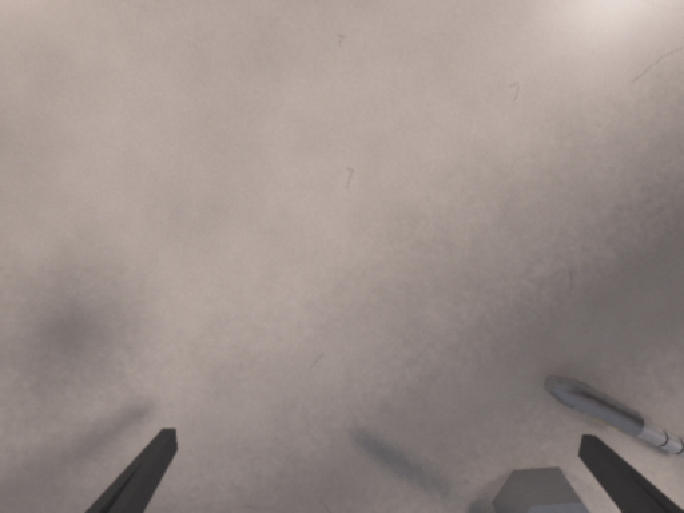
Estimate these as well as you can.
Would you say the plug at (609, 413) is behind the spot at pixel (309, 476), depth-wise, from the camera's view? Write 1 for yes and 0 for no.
0
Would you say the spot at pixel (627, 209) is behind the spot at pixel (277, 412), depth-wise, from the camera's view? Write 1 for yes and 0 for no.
0
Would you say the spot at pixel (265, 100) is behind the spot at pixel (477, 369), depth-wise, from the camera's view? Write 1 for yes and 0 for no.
0
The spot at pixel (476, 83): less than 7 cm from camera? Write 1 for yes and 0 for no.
0
